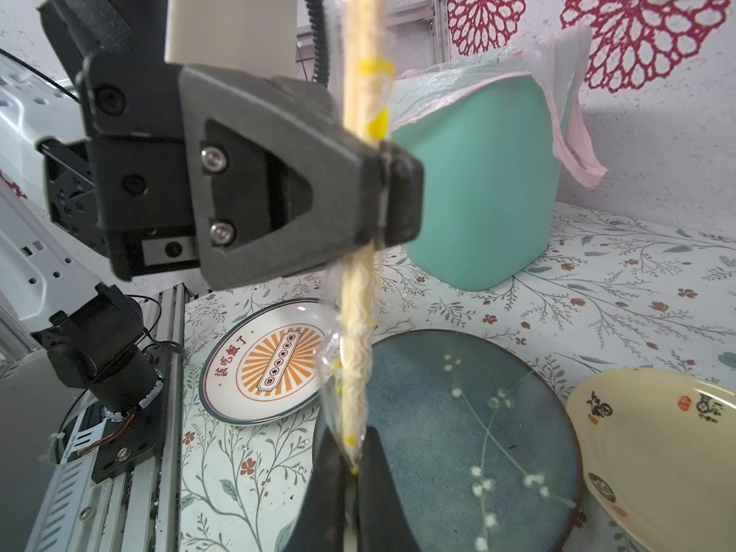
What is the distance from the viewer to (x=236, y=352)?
425 millimetres

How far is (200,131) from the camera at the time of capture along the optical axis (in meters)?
0.09

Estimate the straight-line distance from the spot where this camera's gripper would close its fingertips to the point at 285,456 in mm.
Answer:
250

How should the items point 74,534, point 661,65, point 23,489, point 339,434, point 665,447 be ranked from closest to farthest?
point 339,434, point 665,447, point 74,534, point 23,489, point 661,65

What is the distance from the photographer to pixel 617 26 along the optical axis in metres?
0.48

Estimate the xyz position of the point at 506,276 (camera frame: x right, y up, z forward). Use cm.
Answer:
(19.4, 0.0, 44.9)

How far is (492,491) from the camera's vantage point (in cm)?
24.1

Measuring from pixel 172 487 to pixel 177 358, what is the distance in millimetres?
199

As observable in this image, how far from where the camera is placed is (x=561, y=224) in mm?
549

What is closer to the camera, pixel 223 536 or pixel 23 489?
pixel 223 536

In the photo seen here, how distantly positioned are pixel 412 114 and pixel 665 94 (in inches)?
16.01

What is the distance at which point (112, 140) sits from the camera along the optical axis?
0.09 meters

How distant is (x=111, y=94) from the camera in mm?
84

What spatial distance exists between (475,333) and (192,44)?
37.0cm

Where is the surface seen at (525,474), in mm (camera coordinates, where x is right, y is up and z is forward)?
(118, -140, 245)

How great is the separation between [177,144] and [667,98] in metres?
0.65

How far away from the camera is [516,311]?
404mm

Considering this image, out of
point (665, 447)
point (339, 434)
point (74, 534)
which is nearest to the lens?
point (339, 434)

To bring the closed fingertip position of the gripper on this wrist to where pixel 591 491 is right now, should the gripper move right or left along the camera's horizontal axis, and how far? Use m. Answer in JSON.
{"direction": "right", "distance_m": 0.158}

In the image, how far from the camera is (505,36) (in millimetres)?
621

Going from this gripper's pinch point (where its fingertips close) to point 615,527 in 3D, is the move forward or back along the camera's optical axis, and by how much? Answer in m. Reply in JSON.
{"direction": "forward", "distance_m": 0.127}

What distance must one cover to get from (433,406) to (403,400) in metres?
0.03

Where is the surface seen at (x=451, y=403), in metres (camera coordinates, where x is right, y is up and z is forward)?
(0.080, -0.115, 0.307)

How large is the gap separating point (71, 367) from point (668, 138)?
82.8 centimetres

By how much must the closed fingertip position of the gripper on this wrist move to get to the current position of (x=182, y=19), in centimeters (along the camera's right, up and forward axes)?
(-5.7, 12.9, 0.1)

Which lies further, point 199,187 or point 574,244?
point 574,244

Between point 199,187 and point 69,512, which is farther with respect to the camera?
point 69,512
